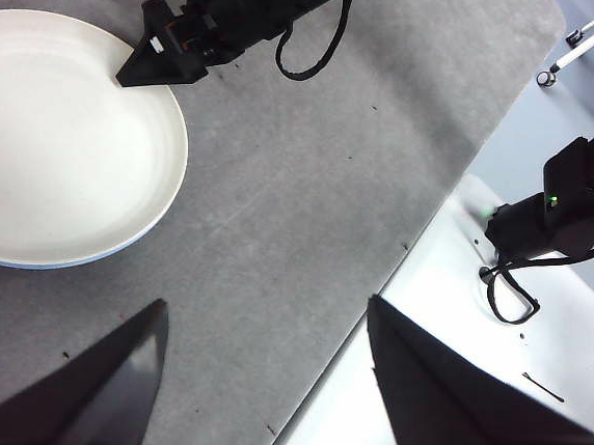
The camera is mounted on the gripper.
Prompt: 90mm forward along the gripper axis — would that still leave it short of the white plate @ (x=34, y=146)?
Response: Yes.

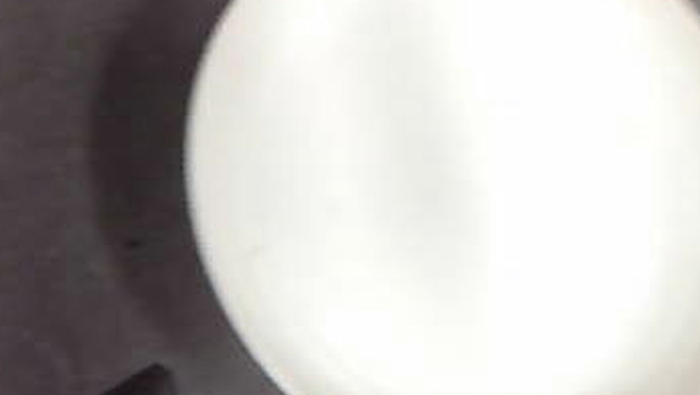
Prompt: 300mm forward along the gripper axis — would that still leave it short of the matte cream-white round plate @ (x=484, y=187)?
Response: No.

